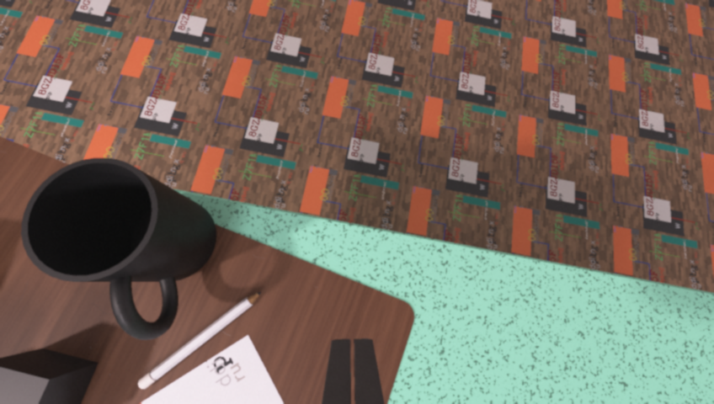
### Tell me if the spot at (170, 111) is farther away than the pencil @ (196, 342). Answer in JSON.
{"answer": true}

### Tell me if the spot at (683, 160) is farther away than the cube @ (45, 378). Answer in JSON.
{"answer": true}

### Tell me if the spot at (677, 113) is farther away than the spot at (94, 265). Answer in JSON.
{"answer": true}

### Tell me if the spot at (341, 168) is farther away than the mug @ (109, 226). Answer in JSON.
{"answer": true}

